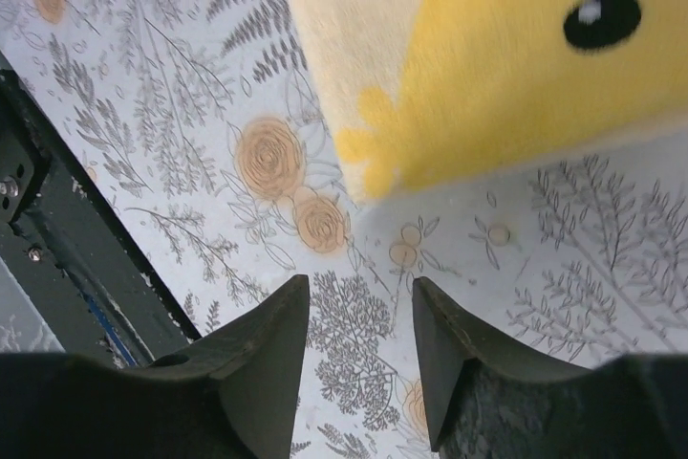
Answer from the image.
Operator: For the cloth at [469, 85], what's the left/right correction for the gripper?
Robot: That's 0.037 meters right.
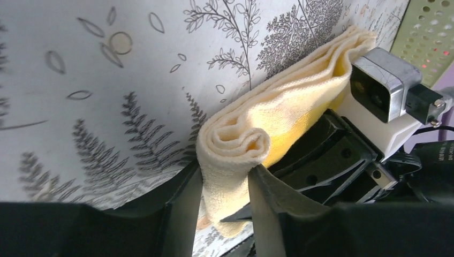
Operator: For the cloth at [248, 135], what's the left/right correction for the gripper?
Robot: That's 0.014 meters right.
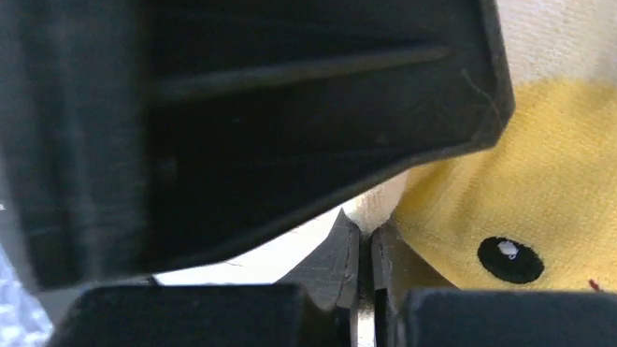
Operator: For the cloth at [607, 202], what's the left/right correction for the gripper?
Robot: That's 0.069 meters right.
